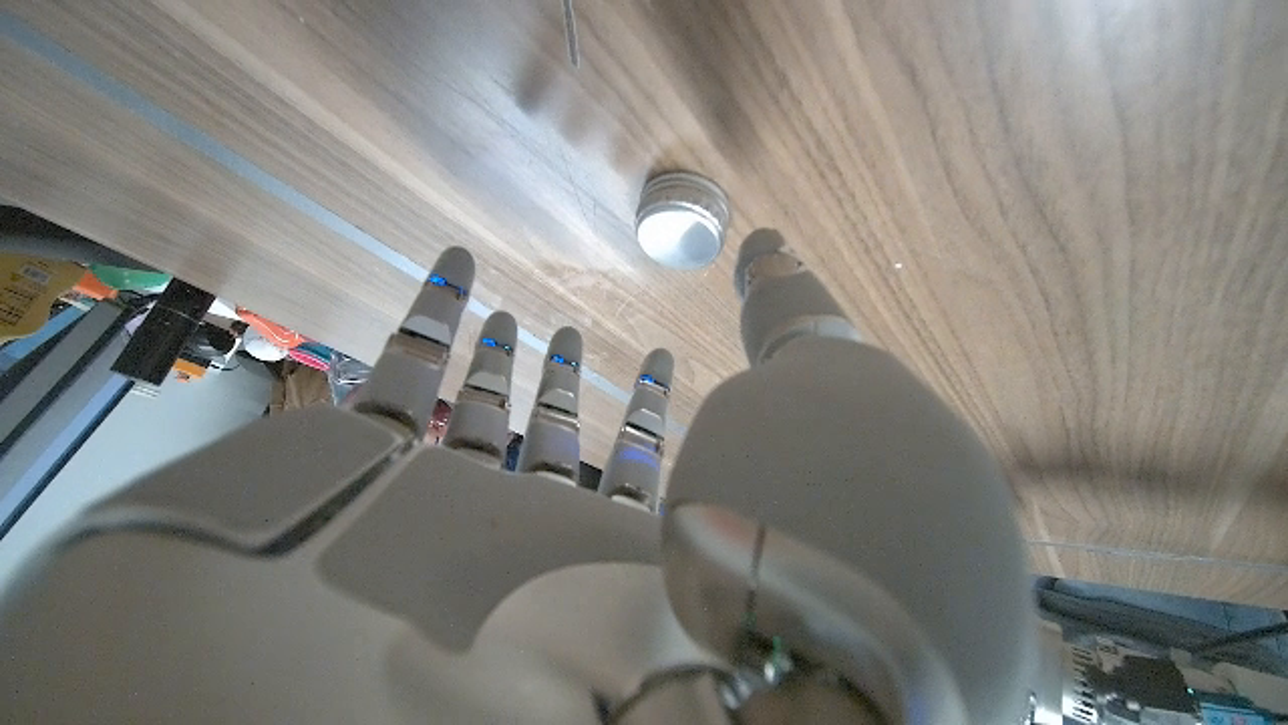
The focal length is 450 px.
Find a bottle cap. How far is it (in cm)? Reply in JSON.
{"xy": [683, 218], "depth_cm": 16.7}
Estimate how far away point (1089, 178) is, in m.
0.134
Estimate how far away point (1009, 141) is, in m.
0.130
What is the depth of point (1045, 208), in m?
0.145
